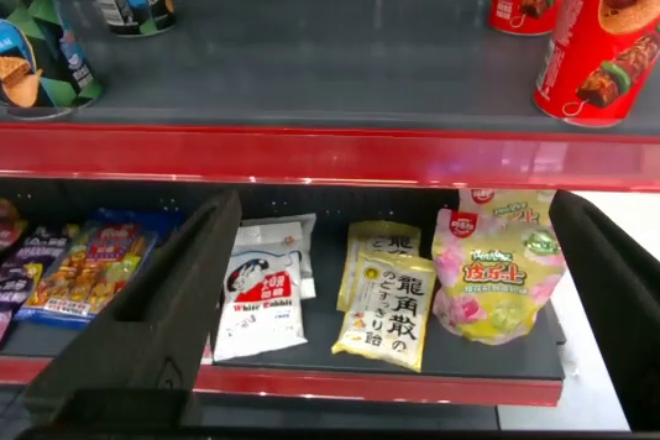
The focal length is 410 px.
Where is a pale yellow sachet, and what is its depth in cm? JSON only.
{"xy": [388, 304], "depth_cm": 63.8}
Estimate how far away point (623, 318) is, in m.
0.089
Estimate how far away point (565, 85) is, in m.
0.270
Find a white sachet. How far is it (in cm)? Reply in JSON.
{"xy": [262, 304], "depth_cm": 63.3}
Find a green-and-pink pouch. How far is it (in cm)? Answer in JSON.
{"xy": [499, 273], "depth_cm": 54.5}
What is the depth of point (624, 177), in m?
0.285
